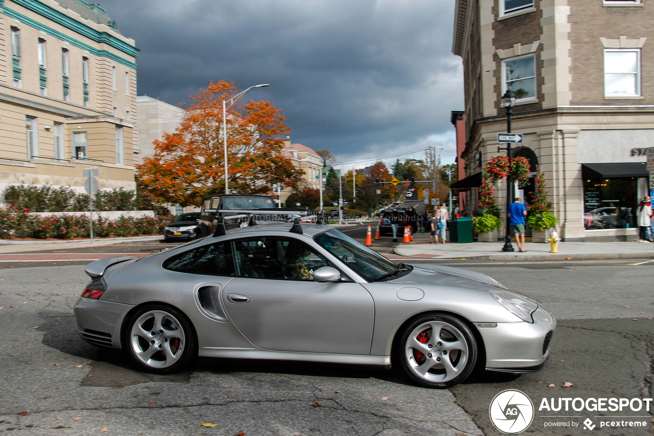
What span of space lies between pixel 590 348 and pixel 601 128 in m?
17.8

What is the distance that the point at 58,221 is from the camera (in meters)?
22.9

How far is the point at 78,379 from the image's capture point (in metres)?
4.10

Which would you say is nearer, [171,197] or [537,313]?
[537,313]

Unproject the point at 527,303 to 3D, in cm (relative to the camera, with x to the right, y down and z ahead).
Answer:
(176, 75, 402)

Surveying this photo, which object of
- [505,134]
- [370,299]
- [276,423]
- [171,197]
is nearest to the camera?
[276,423]

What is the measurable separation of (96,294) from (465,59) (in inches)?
1339

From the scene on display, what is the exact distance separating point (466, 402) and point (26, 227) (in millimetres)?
24294

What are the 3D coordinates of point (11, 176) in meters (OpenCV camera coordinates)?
(-16.52, -2.20, 23.94)

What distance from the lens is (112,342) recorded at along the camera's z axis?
4273 mm

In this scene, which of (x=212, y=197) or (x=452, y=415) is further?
(x=212, y=197)

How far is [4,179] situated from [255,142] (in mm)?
14762

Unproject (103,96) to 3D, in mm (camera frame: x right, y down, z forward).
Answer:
(-18892, -10269, 38750)

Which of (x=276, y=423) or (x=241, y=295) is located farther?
(x=241, y=295)

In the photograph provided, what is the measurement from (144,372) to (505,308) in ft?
10.6

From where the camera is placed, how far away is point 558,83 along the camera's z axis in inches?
757

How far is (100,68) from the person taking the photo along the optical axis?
38.6 meters

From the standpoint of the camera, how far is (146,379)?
405 centimetres

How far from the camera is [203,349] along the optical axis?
13.4ft

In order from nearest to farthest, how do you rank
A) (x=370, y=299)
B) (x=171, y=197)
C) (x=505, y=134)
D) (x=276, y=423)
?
(x=276, y=423) < (x=370, y=299) < (x=505, y=134) < (x=171, y=197)

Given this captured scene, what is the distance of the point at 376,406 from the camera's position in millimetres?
3426

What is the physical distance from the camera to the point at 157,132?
202ft

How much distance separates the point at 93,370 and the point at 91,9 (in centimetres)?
4498
